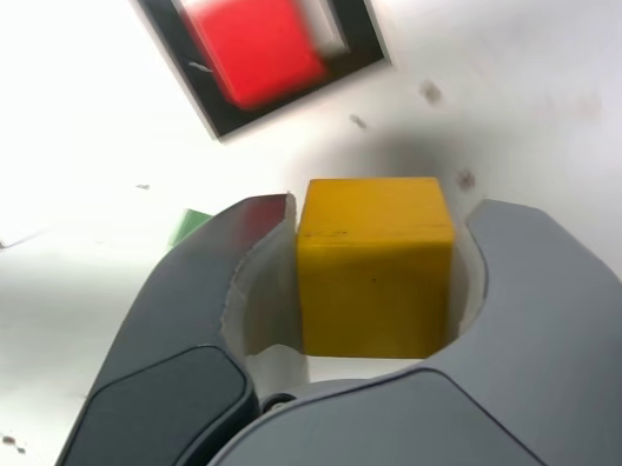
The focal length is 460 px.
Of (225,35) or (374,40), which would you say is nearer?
(225,35)

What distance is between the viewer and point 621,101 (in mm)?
238

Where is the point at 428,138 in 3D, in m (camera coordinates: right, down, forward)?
(0.062, -0.051, 0.248)

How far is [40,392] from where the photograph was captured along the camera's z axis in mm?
358

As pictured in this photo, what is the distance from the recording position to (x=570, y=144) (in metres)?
0.25

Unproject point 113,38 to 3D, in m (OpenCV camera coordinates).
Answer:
(-0.095, -0.094, 0.219)

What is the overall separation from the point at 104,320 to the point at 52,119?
145 millimetres

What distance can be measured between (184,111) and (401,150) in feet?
0.38

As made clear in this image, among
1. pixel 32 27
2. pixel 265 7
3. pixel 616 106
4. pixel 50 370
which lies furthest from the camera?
pixel 50 370

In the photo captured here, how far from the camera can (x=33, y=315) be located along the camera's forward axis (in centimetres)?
31.5

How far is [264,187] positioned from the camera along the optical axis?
0.863 ft

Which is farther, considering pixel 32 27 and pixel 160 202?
pixel 160 202

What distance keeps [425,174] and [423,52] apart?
2.57 inches

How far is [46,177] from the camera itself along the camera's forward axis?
10.16 inches

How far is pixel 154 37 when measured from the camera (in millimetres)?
219

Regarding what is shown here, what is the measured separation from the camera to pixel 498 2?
214 millimetres

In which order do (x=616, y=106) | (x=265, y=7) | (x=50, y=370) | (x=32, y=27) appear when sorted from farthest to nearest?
(x=50, y=370) → (x=616, y=106) → (x=32, y=27) → (x=265, y=7)

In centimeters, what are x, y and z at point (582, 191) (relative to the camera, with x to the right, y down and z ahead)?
(15.4, -2.4, 26.5)

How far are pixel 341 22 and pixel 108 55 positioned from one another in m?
0.11

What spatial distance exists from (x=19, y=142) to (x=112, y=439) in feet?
0.79

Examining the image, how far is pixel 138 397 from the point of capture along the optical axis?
6.7 centimetres

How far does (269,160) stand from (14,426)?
338 millimetres

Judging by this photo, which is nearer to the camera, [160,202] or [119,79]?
[119,79]
